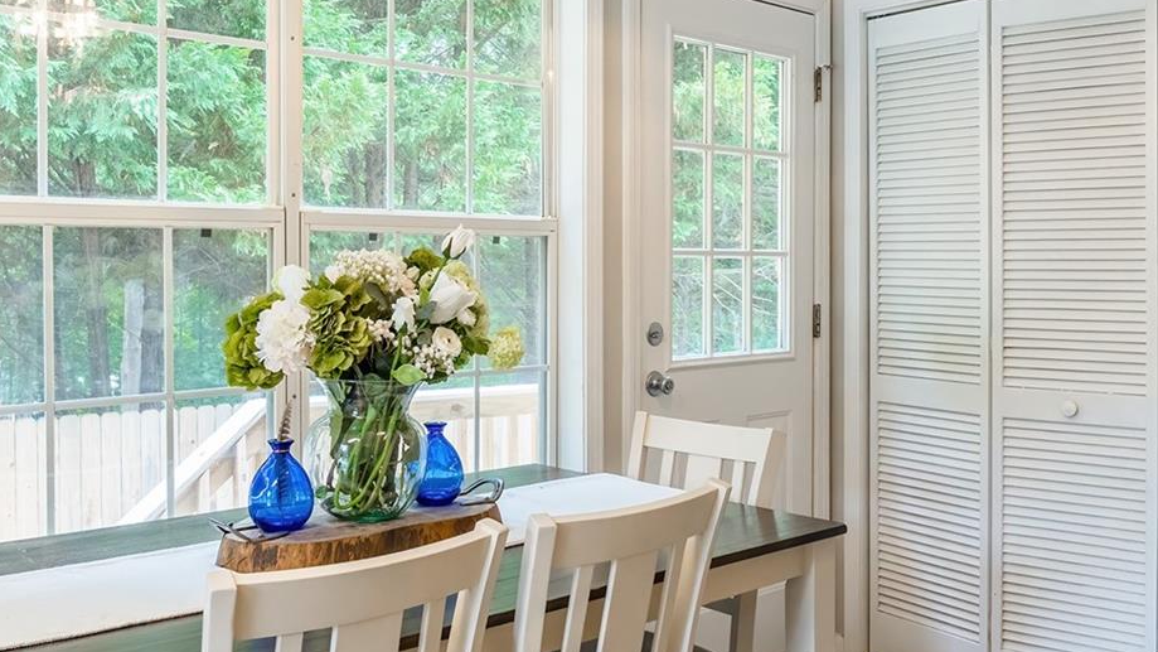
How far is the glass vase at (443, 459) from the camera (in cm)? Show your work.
Edge pixels: (444, 422), (433, 506)
Real size ≈ 15.9 cm
Apparent size = √((444 - 433)² + (506 - 422)²) = 85 px
Focal length ≈ 1150 px
Distance = focal length · real size / apparent size = 1150 · 15.9 / 85 = 215.1 cm
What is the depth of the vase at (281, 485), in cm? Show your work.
Edge pixels: (282, 435), (282, 533)
Real size ≈ 16.4 cm
Apparent size = 533 - 435 = 98 px
Distance = focal length · real size / apparent size = 1150 · 16.4 / 98 = 192.4 cm
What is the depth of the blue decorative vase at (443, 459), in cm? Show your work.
Edge pixels: (443, 422), (431, 506)
Real size ≈ 16.1 cm
Apparent size = √((443 - 431)² + (506 - 422)²) = 85 px
Distance = focal length · real size / apparent size = 1150 · 16.1 / 85 = 217.8 cm
